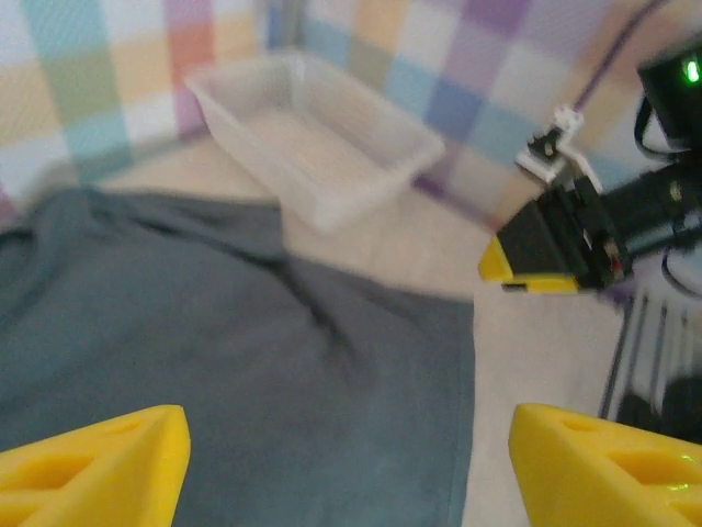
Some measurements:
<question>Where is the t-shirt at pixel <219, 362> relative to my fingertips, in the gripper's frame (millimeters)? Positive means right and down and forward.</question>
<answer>-143, 227, 296</answer>
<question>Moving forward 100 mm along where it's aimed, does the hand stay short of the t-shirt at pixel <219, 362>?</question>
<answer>yes</answer>
